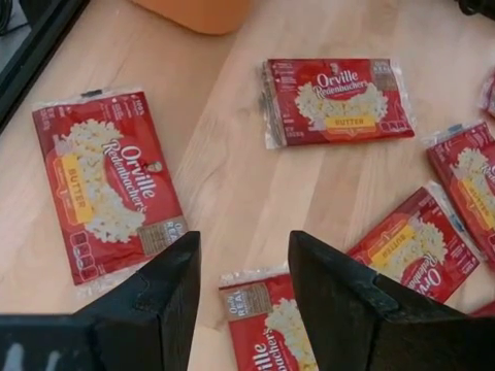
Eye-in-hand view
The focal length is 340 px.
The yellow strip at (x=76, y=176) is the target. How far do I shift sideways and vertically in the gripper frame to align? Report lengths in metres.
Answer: left: 0.136 / down: 0.034
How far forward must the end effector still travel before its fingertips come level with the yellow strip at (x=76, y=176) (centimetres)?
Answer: 17.9
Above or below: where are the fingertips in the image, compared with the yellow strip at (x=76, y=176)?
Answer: below
